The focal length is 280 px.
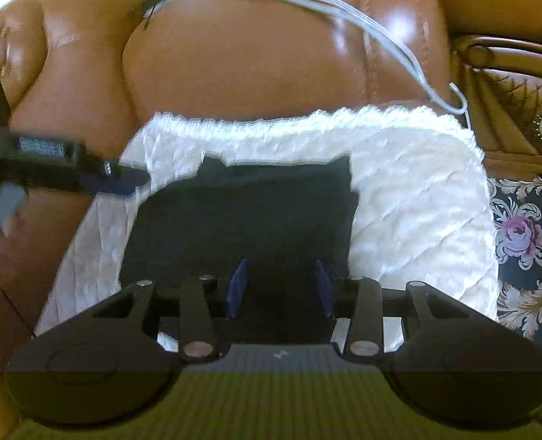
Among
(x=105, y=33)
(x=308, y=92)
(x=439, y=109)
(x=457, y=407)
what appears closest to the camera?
(x=457, y=407)

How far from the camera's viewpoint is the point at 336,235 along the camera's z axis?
19.3cm

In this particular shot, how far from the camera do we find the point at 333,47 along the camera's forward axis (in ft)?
0.931

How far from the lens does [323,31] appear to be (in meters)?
0.280

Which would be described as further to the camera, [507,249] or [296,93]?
[507,249]

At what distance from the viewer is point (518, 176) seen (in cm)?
50.3

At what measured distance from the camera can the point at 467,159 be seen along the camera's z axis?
0.203m

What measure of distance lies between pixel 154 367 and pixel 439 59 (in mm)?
383

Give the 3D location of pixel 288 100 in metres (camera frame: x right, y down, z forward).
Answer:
(0.022, -0.152, 0.334)

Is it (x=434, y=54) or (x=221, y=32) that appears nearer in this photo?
(x=434, y=54)

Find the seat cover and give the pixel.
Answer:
[242, 215]

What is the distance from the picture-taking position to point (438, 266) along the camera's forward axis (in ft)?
0.532

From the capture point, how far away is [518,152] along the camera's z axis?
44.3 centimetres

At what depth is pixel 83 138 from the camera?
389 mm

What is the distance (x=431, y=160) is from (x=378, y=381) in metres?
0.212

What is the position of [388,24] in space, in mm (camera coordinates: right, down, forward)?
(137, -229, 250)

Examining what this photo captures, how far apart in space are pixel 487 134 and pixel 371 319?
24.49 inches

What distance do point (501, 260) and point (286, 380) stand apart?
642mm
